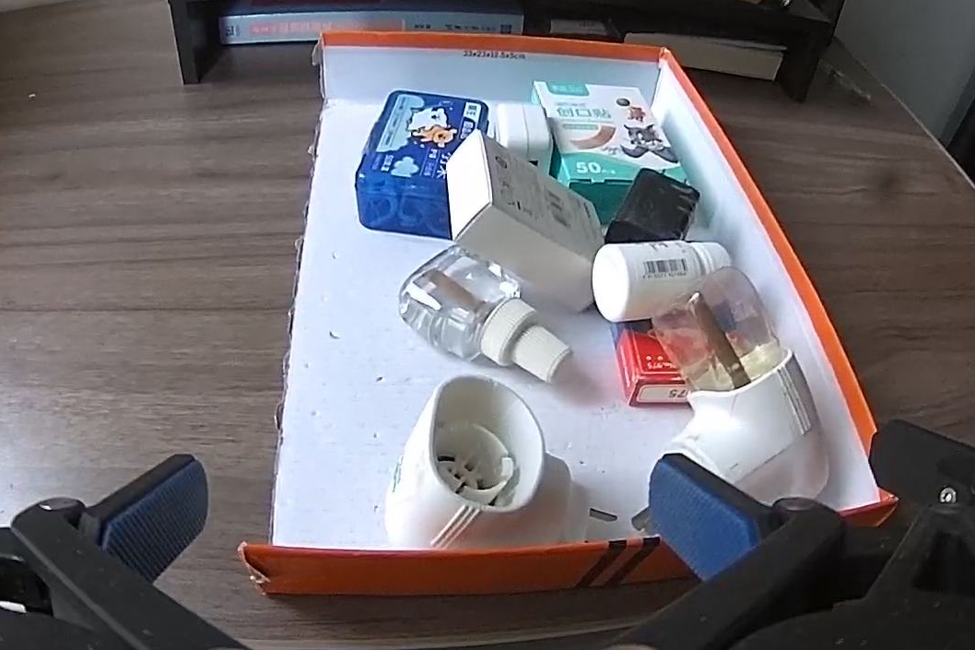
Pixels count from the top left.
A bar sliding in from the left side of the image would reach which one last, the black adapter or the blue pack near <405, 159>? Answer: the black adapter
Tap the blue pack near <405, 159> on its right side, camera view. Does the blue pack near <405, 159> end up farther or closer, relative to the white pill bottle near <654, 275>? Answer: farther
To put the black adapter dead centre, is aiming the camera a bit more to the left the correct fix? Answer: no
